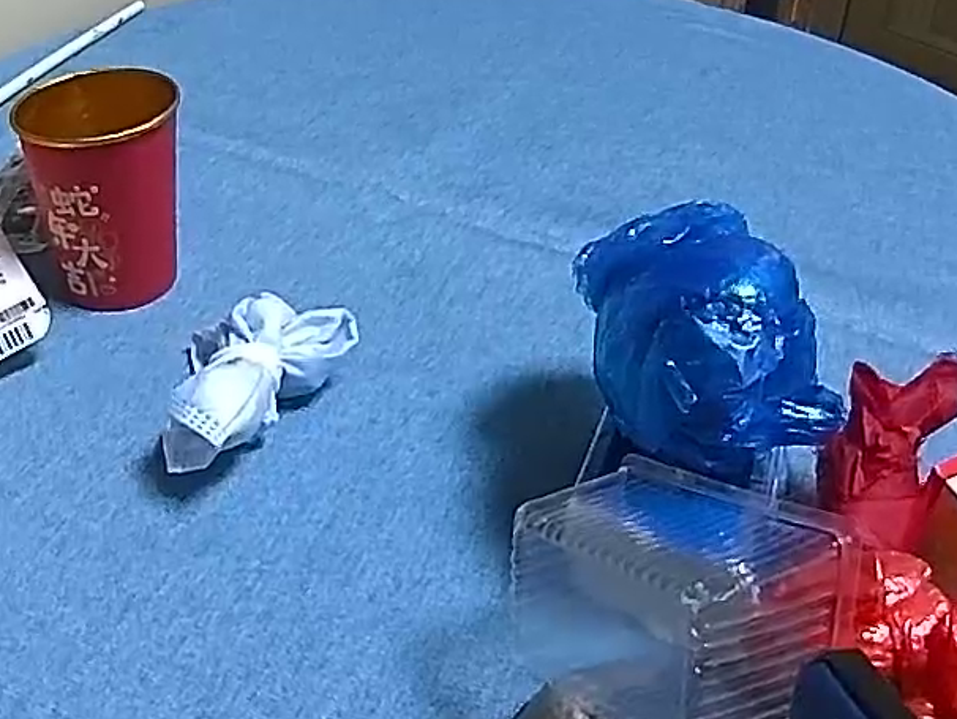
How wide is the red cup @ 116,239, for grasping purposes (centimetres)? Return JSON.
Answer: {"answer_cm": 5.6}
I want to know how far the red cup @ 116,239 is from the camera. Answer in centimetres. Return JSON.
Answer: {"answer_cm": 37.2}
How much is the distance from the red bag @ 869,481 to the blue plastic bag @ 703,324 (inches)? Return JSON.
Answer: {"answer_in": 3.2}
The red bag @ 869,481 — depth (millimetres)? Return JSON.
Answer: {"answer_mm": 261}
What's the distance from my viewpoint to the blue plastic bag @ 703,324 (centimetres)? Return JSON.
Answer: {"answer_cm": 23.7}
